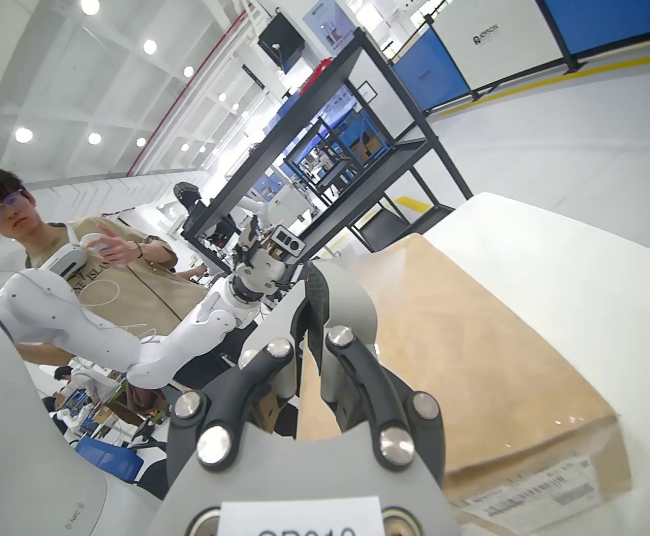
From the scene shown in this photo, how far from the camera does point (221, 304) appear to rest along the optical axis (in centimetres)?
54.7

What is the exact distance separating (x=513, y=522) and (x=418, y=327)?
0.165 metres

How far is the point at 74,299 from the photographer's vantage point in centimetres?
49.0

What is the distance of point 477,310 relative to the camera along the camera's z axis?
209mm

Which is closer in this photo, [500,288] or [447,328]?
[447,328]

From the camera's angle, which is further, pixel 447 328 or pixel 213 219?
pixel 213 219

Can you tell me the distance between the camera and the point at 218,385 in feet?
0.249

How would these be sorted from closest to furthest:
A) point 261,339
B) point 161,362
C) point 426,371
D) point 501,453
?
point 261,339, point 501,453, point 426,371, point 161,362

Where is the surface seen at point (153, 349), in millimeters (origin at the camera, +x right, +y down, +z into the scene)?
(-384, 189, 565)

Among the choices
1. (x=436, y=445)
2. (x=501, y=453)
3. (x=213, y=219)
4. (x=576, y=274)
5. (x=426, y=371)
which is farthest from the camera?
(x=213, y=219)

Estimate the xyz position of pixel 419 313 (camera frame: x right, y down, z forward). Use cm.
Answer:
(10.3, 4.8, 25.3)

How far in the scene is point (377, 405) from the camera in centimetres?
6.9

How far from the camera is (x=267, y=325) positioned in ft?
0.340

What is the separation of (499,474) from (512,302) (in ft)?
0.979

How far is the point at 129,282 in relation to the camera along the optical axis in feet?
2.530

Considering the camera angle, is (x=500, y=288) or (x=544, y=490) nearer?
(x=544, y=490)

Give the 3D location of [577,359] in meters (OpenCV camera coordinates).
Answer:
(0.289, 0.101, 0.256)

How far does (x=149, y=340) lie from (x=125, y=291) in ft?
0.877

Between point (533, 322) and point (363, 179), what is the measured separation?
791 millimetres

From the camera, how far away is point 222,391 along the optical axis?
7.3cm

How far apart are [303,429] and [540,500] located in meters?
0.204

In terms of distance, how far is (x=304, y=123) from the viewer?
2.858 feet

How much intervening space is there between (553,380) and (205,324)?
0.570 metres
